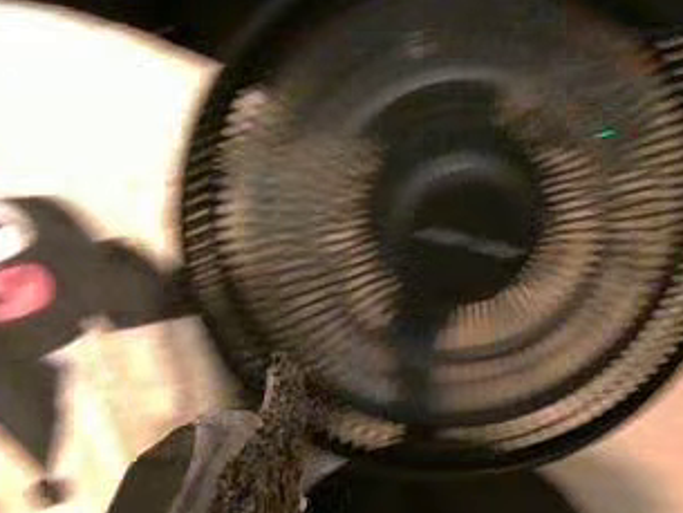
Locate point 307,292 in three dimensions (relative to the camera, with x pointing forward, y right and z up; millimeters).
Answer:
(582, -21, -24)

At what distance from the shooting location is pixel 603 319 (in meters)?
0.573

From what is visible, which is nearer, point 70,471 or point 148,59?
point 70,471

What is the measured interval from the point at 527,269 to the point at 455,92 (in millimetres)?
116

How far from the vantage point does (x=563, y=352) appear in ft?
1.921

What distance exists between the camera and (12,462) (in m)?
0.462

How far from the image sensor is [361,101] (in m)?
0.536

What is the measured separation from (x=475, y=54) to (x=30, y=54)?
390mm

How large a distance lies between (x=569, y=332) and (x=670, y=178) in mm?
115

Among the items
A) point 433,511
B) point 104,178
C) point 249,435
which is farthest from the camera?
point 433,511

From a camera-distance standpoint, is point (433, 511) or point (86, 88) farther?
point (433, 511)

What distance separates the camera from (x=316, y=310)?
58.7cm

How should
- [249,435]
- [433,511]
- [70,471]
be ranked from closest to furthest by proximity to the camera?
[249,435] → [70,471] → [433,511]

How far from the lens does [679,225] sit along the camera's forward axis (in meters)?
0.546

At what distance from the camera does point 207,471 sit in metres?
0.081

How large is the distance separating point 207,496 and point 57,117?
63.6cm

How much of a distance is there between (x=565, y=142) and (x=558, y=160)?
1.1 centimetres

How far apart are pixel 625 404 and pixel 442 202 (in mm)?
171

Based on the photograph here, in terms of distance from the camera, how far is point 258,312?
1.890 ft

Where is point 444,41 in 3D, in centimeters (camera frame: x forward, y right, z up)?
(52.3, 5.8, 11.9)

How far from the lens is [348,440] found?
59.7 cm

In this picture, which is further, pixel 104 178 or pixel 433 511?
pixel 433 511

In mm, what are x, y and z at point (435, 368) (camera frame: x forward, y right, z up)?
(596, 61, -75)
